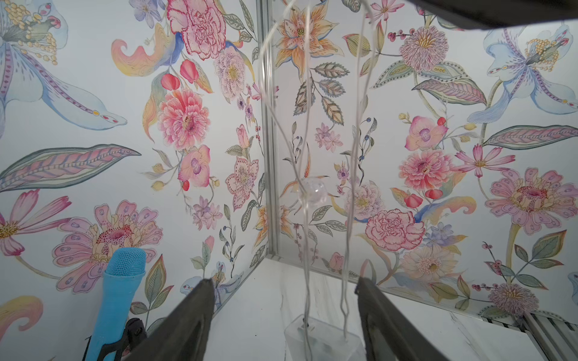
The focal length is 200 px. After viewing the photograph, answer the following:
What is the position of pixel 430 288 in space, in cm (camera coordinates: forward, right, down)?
(60.9, 43.4, 31.6)

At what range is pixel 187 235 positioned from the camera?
0.463 metres

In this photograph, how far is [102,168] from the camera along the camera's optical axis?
31.6 cm

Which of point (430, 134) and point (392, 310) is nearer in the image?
point (392, 310)

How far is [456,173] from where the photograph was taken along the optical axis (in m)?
0.525

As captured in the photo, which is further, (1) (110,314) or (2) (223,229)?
(2) (223,229)

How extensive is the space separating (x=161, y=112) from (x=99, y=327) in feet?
1.070

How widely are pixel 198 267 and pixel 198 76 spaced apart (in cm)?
42.6

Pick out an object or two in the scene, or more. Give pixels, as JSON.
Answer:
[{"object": "string light", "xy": [308, 124]}, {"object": "small clear box", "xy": [322, 341]}, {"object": "round clear bulb", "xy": [311, 194]}]

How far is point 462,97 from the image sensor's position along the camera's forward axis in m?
0.489

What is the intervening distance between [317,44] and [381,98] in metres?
0.244

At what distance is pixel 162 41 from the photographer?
0.384 m

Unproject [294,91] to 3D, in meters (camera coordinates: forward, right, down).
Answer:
(0.667, 0.028, -0.261)

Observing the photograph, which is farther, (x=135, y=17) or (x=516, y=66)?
(x=516, y=66)

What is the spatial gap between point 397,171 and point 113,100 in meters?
0.659

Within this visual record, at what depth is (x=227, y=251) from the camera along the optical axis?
591mm

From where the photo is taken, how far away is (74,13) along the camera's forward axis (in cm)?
27.7

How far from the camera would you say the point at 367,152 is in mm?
609
